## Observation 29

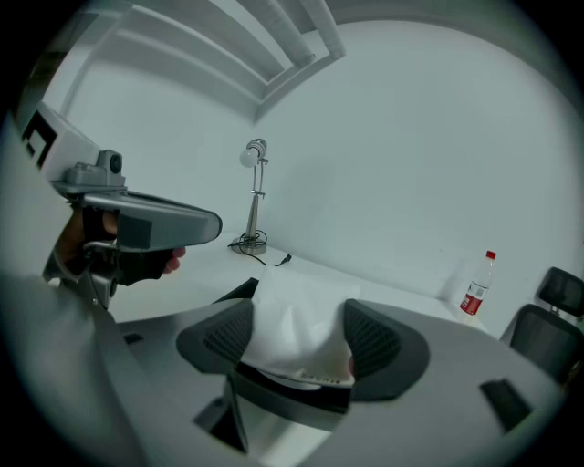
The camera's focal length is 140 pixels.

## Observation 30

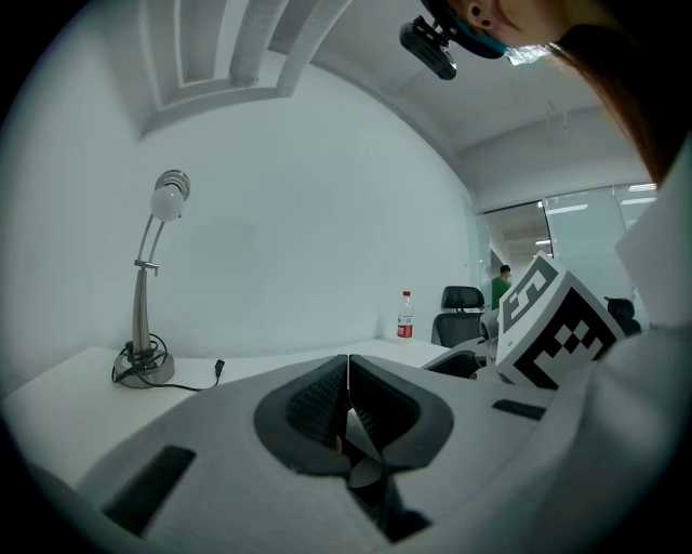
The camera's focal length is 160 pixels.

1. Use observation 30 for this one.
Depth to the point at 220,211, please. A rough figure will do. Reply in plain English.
The point at 220,211 appears at a camera distance of 16 inches.
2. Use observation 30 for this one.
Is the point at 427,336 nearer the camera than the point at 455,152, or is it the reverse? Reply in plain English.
Between the point at 427,336 and the point at 455,152, the one that comes first in depth is the point at 427,336.
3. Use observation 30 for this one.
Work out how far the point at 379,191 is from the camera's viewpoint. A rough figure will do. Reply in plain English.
The point at 379,191 lies at roughly 31 inches from the camera.
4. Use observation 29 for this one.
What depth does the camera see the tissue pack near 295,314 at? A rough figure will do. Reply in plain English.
The distance between the lens and the tissue pack near 295,314 is 3 inches.
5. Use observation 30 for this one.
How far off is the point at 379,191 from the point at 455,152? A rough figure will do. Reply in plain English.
A string stretched from the point at 455,152 to the point at 379,191 would measure 106 inches.
